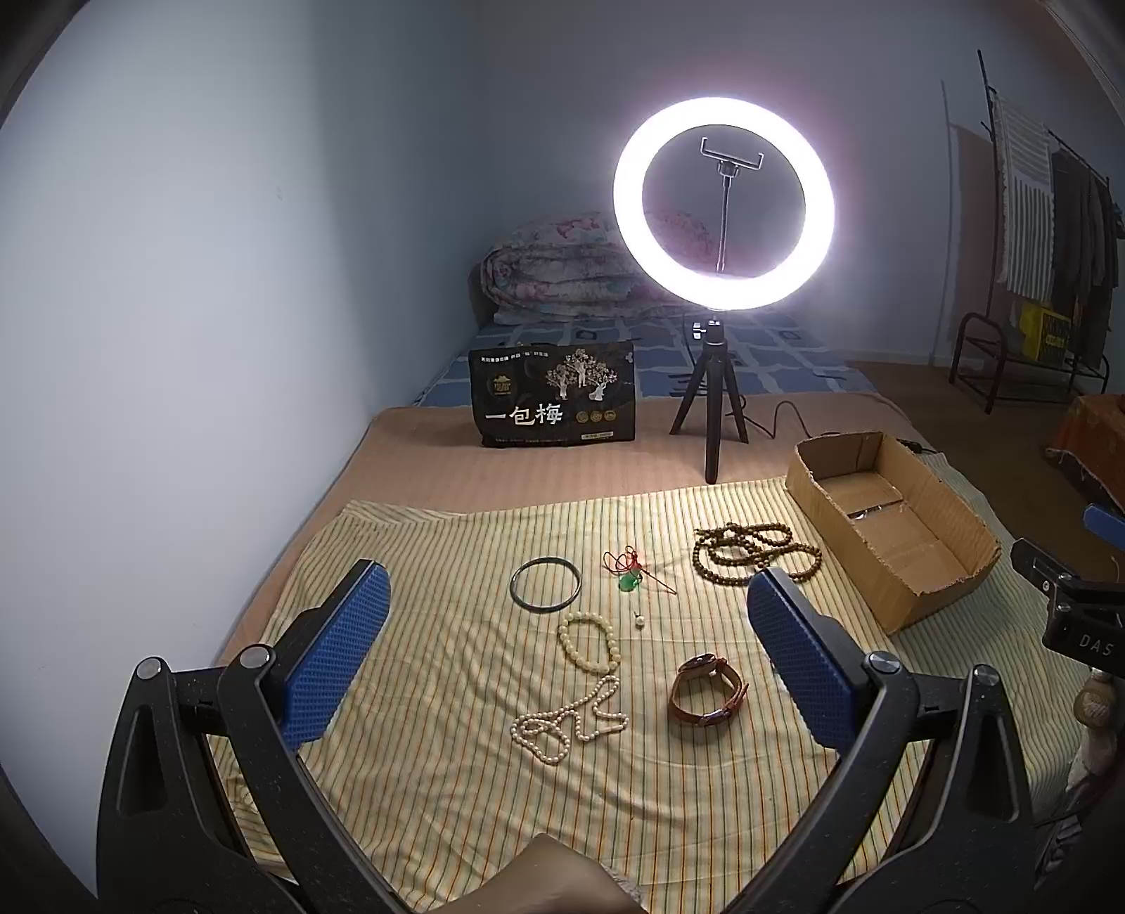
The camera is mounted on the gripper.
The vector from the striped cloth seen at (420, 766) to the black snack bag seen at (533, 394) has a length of 48.6 centimetres.
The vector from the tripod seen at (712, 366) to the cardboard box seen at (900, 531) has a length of 31.7 centimetres.
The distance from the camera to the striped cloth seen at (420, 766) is 25.0 centimetres.
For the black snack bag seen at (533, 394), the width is 14.5 centimetres.
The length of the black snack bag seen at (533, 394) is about 23.2 centimetres.
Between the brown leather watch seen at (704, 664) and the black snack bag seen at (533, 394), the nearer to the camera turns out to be the brown leather watch.
